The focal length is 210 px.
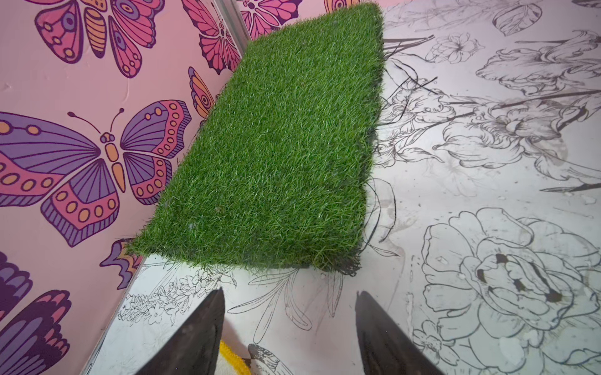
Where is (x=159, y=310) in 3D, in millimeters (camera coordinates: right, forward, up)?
(-139, 223, -127)

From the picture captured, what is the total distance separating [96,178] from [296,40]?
1.336 feet

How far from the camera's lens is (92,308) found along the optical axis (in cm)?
27.6

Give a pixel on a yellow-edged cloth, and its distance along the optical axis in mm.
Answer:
[232,355], 171 mm

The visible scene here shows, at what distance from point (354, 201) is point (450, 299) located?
0.098 metres

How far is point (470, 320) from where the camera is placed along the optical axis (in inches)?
5.60

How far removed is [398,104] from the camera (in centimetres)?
26.4

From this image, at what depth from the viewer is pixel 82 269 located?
10.39 inches

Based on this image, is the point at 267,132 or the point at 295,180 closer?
the point at 295,180

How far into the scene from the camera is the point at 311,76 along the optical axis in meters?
0.345

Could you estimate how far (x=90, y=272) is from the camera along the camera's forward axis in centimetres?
27.1

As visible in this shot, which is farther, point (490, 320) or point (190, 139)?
point (190, 139)

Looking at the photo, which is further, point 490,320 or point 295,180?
point 295,180

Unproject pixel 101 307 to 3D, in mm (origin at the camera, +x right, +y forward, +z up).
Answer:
(-256, 285, -159)

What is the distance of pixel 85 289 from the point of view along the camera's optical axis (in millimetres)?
268

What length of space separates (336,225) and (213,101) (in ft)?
1.347

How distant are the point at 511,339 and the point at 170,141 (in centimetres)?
45.7

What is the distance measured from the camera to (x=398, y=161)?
0.222m
